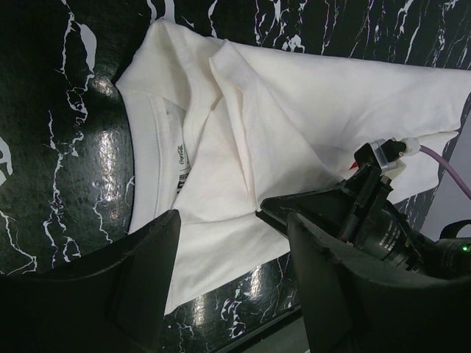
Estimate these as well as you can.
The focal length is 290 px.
Prompt: How much farther forward along the tool axis is the white cloth at pixel x=275, y=123 than the fingertips? Roughly is fine.
Response: 14 centimetres more.

Prompt: How far do the fingertips need to slide left or right to match up with the white cloth at pixel x=275, y=123? Roughly is fine.
Response: That's 4 centimetres to the right.

